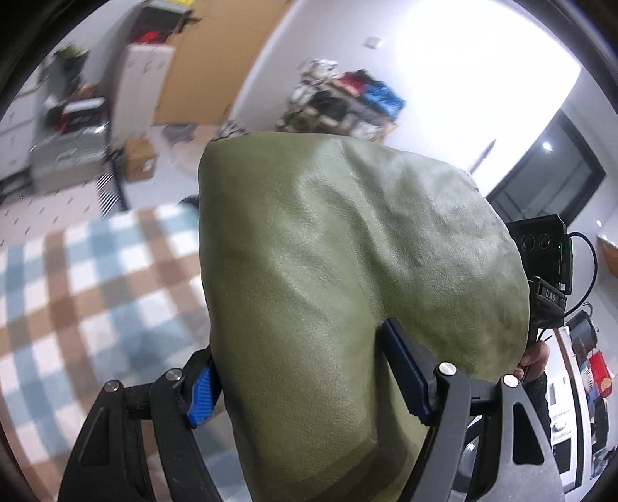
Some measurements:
In camera coordinates, the jacket at pixel (348,294) has a depth of 107 millimeters.
Depth comparison of the shelf rack at pixel (340,104) and the spot at (365,224): the farther is the shelf rack at pixel (340,104).
For the spot at (272,260) versus the spot at (410,115), the deeper object is the spot at (410,115).
The camera is separated from the spot at (350,382) by 85 millimeters.
For the spot at (185,192) versus the spot at (163,320), the deeper object is the spot at (185,192).
The range from the camera to the spot at (334,122) is 1109 millimeters.
The estimated distance from the shelf rack at pixel (340,104) to the jacket at pixel (348,294) is 1293 millimeters.
